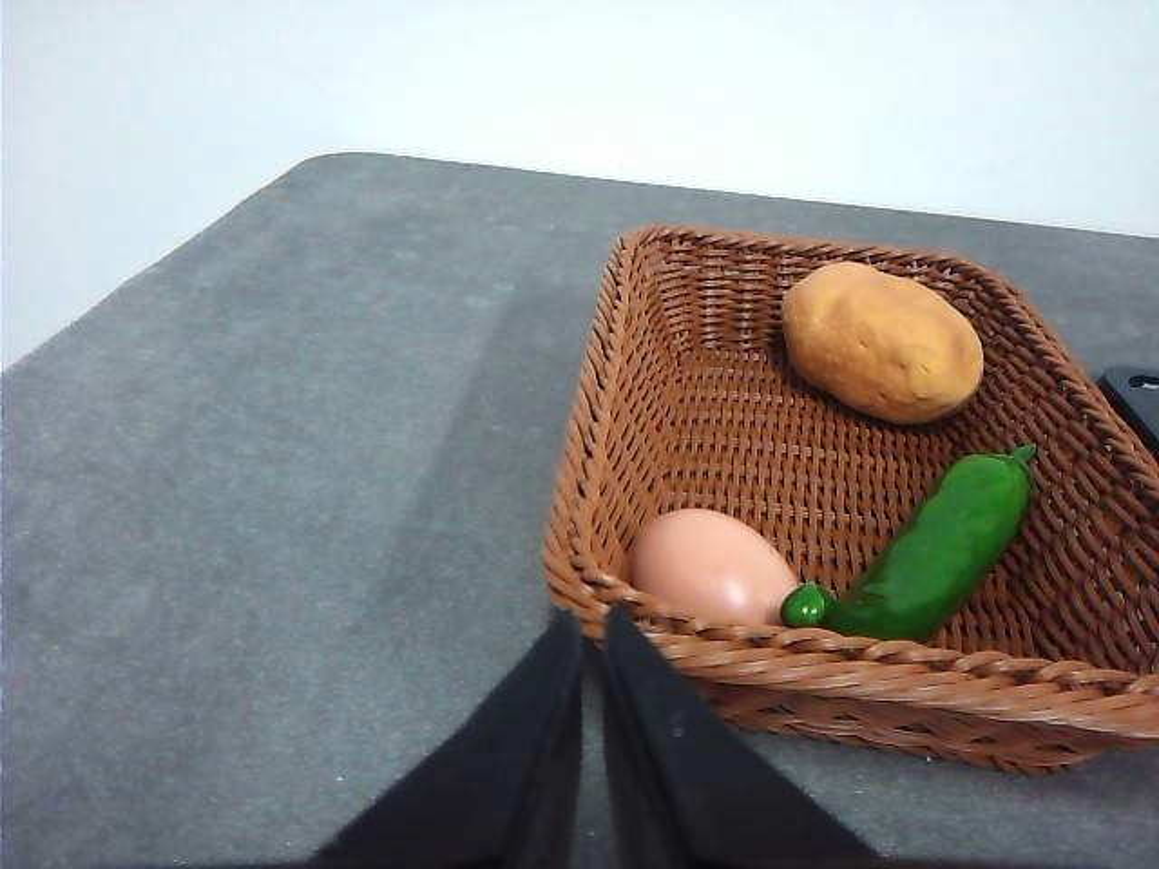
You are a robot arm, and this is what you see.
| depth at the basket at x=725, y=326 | 43.4 centimetres |
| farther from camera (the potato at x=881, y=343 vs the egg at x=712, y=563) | The potato |
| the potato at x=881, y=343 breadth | 6.3 centimetres |
